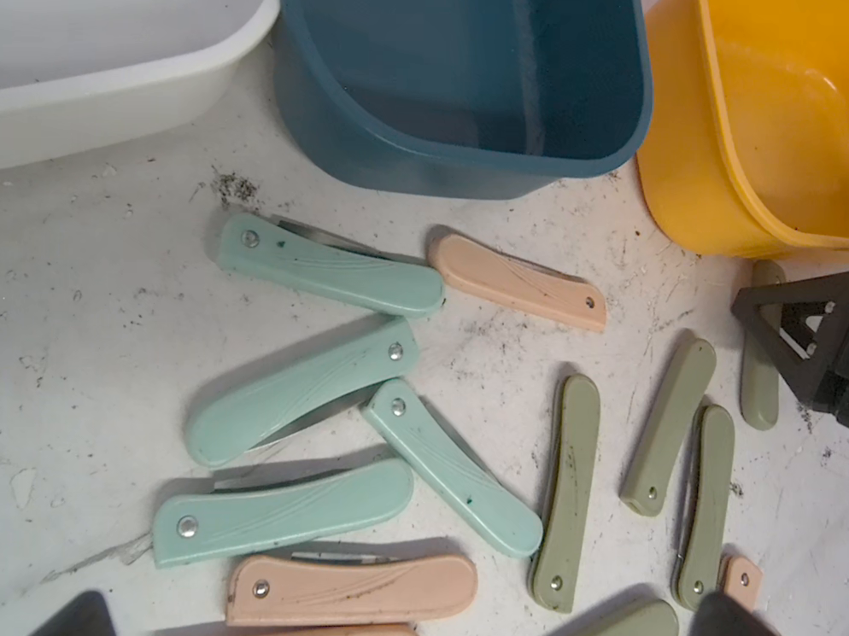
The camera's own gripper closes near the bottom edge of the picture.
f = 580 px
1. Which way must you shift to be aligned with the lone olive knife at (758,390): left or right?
right
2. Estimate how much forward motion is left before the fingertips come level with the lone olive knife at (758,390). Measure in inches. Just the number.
8.5
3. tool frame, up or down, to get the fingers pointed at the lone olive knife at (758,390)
down
